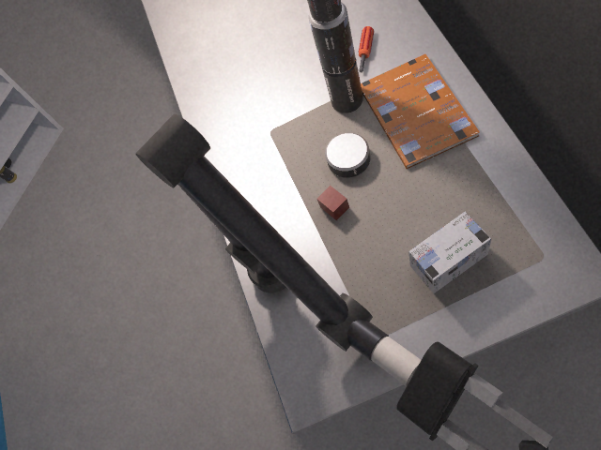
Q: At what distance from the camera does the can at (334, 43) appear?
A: Approx. 95.0 centimeters
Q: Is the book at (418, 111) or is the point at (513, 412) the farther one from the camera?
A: The book at (418, 111)
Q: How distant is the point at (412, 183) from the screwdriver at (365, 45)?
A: Approx. 33.6 centimeters
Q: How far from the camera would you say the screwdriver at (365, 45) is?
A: Approx. 116.7 centimeters
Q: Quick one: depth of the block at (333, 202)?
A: Approx. 101.1 centimeters
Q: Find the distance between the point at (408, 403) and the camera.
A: Approx. 78.9 centimeters
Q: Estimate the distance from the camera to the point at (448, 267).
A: Approx. 88.2 centimeters
